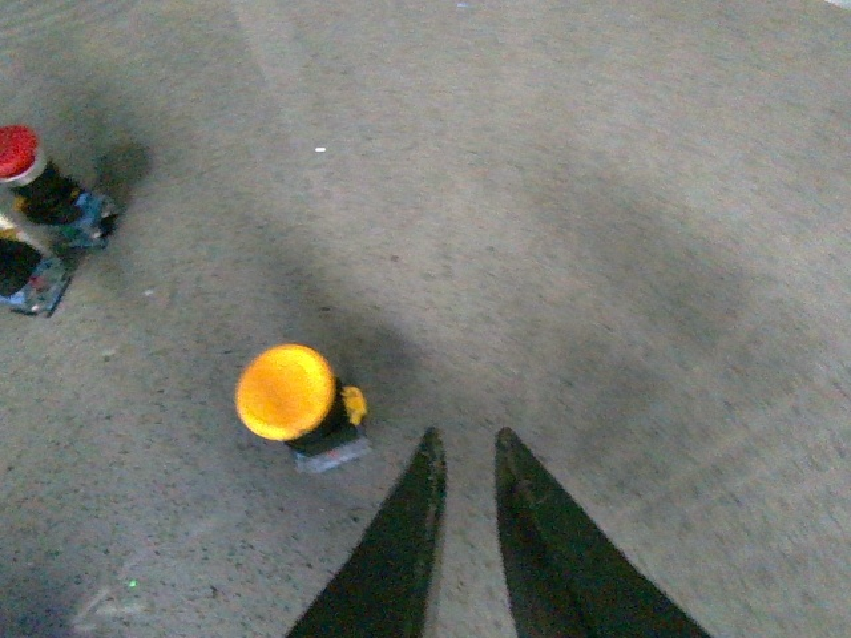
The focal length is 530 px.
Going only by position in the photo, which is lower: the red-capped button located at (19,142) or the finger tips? the finger tips
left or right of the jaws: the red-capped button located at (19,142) left
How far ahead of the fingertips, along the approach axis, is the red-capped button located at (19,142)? around 23.7 centimetres
